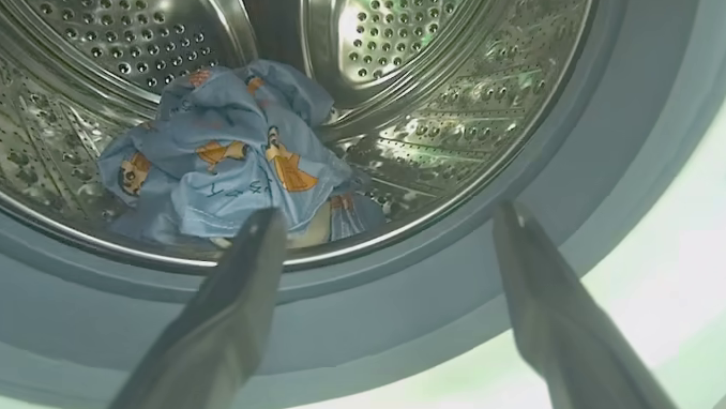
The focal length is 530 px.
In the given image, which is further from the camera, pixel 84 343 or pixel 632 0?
pixel 84 343

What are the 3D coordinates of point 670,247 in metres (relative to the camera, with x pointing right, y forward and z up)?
(0.138, 0.226, -0.020)

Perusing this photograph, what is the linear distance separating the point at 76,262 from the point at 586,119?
0.752ft

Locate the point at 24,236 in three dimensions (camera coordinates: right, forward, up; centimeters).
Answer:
(-14.3, 23.2, -1.3)

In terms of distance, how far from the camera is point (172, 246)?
0.938 ft

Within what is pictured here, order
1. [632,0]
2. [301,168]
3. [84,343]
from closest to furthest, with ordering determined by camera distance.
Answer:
1. [632,0]
2. [84,343]
3. [301,168]

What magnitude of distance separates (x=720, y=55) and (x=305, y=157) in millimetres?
243

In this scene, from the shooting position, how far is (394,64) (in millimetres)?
451

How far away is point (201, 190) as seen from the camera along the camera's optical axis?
0.990ft

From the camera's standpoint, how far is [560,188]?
21.3 cm

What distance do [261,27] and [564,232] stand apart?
13.03 inches

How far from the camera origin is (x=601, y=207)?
0.197 metres

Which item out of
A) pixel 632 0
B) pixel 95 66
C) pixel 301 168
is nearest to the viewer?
pixel 632 0

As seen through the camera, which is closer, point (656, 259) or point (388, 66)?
point (656, 259)

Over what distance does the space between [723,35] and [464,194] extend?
0.142 metres

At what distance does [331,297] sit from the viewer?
0.263m

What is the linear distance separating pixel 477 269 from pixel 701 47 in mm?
131

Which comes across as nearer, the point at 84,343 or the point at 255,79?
the point at 84,343

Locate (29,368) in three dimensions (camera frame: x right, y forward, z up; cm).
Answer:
(-12.2, 20.8, -6.0)

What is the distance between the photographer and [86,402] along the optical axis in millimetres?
225

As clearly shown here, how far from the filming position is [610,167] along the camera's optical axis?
7.48 inches

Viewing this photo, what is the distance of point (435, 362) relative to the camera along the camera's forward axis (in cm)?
24.7

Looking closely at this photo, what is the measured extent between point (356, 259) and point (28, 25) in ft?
0.985
